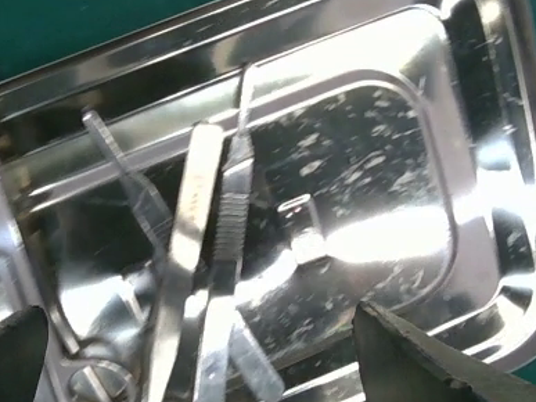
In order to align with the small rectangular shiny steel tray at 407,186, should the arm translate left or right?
Right.
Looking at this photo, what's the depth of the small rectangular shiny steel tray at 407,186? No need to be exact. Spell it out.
Nineteen centimetres.
